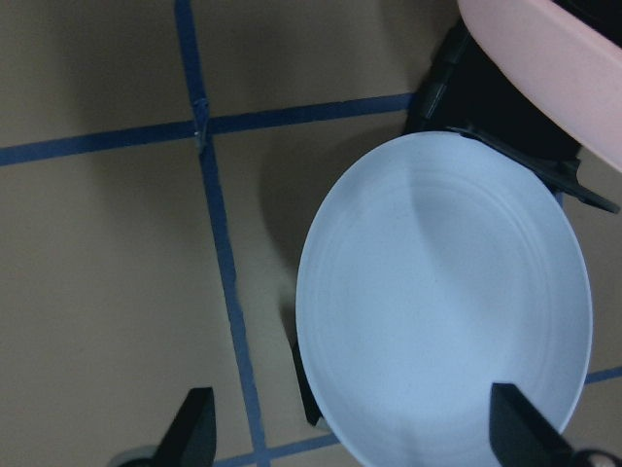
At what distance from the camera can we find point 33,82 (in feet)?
0.812

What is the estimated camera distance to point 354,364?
10.33 inches

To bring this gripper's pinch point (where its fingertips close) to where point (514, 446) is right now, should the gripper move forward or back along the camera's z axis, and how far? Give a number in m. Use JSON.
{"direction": "back", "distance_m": 0.033}

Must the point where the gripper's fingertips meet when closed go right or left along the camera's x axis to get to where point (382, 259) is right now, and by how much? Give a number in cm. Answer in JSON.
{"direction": "right", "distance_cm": 2.9}

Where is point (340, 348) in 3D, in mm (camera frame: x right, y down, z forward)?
(16, 65, 259)

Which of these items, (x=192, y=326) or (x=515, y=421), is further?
(x=192, y=326)

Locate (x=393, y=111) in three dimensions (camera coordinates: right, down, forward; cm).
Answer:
(5.0, -7.9, 28.6)

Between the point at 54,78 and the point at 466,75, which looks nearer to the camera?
the point at 54,78

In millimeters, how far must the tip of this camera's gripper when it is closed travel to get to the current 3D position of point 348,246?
114

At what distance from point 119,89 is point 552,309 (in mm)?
300

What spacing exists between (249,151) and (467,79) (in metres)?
0.139

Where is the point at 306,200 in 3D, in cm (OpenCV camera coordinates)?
(-0.4, -2.2, 29.0)

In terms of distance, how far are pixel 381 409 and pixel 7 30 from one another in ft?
0.965

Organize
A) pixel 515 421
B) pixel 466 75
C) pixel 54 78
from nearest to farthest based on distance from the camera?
pixel 515 421, pixel 54 78, pixel 466 75

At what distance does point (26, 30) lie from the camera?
0.791 ft

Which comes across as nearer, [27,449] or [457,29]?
[457,29]

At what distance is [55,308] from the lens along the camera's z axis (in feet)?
0.916

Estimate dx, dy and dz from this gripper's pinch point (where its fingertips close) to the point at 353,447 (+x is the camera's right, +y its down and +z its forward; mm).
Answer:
(8, 52, 73)

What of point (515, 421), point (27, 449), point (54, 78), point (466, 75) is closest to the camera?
point (515, 421)

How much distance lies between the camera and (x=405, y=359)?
0.280 m

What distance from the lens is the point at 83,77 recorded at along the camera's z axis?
0.824 ft

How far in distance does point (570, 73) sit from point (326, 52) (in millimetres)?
156

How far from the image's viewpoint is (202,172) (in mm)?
275

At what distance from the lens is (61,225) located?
26.8 centimetres

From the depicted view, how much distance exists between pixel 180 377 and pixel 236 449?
6.8 centimetres

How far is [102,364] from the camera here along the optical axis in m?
0.292

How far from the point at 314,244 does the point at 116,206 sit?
126 millimetres
